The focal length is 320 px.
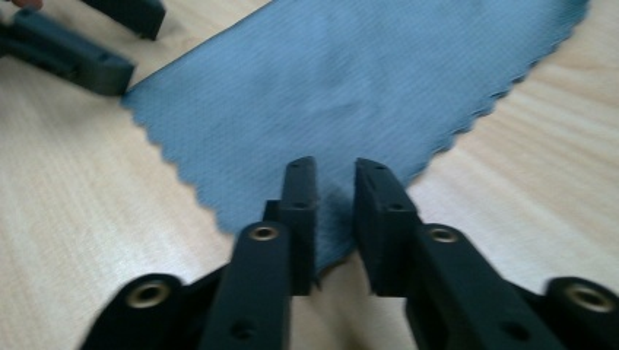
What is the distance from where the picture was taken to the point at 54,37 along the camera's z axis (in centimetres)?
11.9

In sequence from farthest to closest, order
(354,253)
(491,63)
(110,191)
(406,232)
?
1. (491,63)
2. (110,191)
3. (354,253)
4. (406,232)

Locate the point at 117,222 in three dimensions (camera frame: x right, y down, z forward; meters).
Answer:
(-0.072, 0.018, 0.119)

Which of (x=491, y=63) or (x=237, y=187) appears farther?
(x=491, y=63)

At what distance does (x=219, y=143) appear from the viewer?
134mm

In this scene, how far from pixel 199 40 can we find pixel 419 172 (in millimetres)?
133

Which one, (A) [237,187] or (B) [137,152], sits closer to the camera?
(A) [237,187]

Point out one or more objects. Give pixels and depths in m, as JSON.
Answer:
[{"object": "cloth", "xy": [351, 95], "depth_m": 0.141}]

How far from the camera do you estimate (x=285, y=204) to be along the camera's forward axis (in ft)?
0.24

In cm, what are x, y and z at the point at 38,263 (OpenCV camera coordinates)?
(-9.7, 3.2, 11.3)

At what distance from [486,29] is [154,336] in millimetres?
180

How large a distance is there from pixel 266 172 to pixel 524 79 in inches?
4.88

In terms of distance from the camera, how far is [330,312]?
0.10 meters

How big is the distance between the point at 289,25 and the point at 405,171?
0.332ft

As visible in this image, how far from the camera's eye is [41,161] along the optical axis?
13.6 cm

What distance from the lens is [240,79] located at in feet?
0.50

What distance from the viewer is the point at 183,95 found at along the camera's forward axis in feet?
0.49

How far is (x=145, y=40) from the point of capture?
0.567 ft
